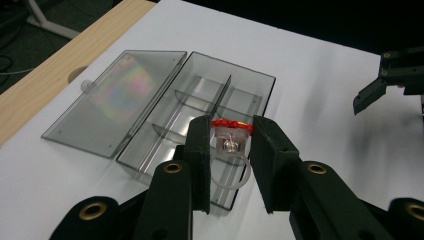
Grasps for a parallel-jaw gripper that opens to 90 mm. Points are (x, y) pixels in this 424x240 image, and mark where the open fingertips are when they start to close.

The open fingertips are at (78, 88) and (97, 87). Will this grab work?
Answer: Yes

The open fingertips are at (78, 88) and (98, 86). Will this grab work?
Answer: Yes

